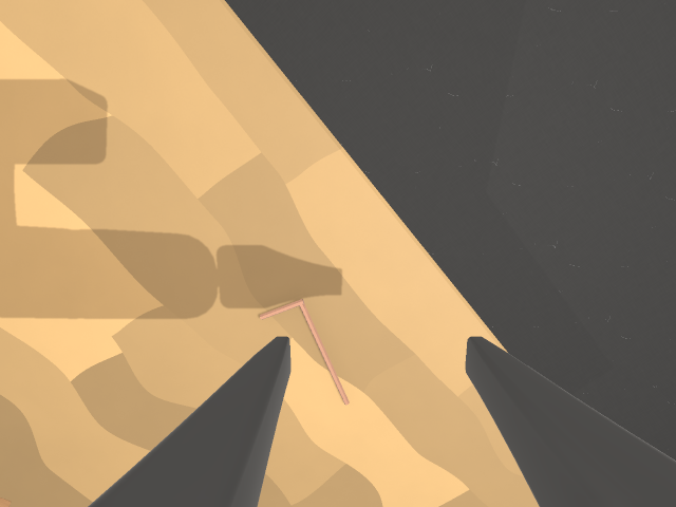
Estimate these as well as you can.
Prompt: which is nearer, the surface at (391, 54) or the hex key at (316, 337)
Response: the hex key at (316, 337)

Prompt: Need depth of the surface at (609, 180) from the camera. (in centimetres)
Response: 97.6 cm

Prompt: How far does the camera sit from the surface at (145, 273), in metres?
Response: 0.221 m

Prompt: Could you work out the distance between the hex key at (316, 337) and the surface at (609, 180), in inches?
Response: 42.2 in

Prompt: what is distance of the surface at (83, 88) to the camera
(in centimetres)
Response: 19.5 cm

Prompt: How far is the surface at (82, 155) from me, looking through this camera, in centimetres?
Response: 20.4 cm

